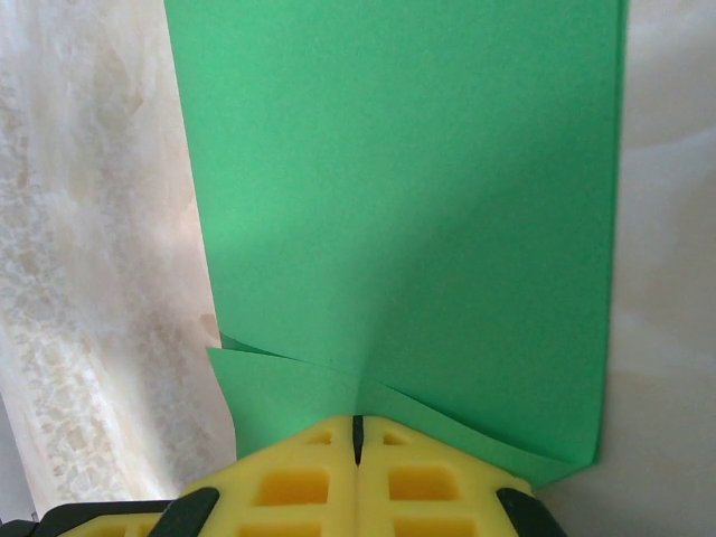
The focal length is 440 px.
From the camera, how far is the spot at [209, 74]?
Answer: 103 mm.
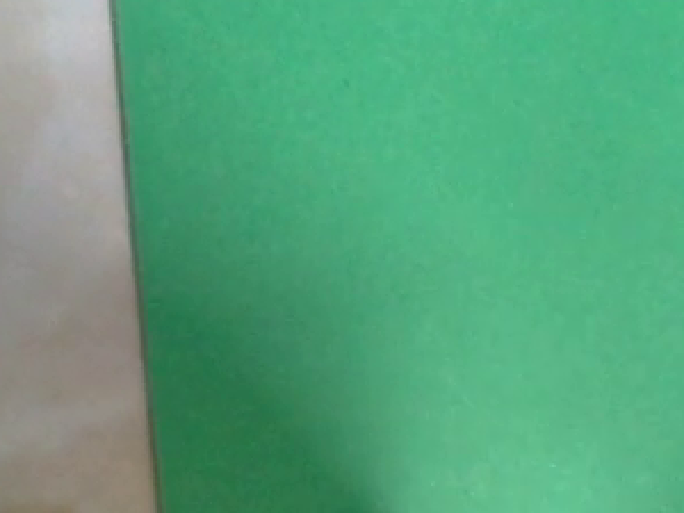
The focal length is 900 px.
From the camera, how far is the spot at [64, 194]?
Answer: 62 mm.
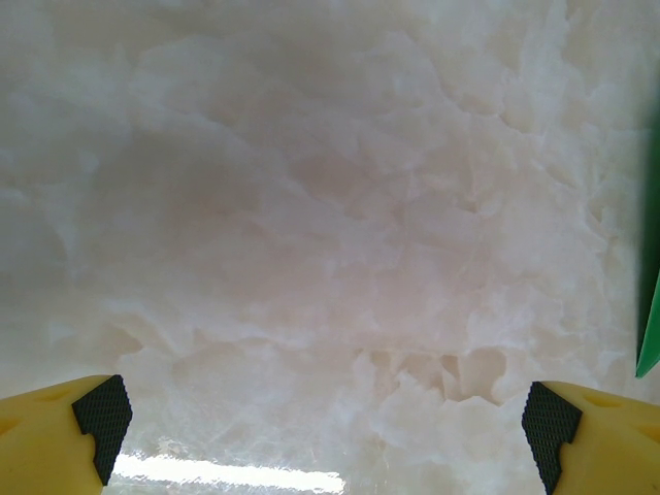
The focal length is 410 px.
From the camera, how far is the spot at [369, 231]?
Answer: 160 mm.
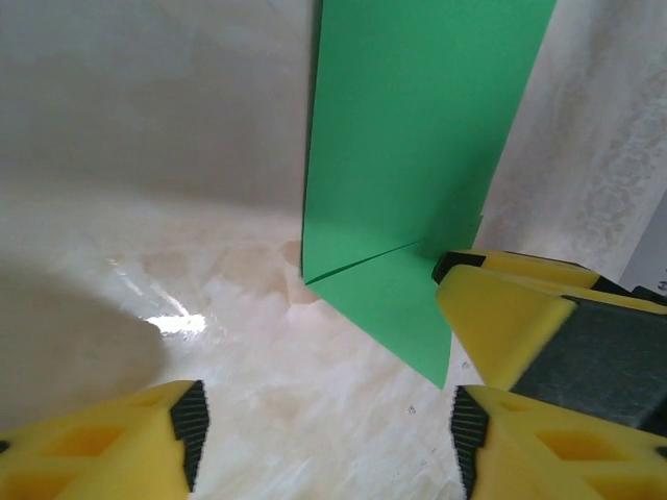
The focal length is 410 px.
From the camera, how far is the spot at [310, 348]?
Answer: 134 mm.
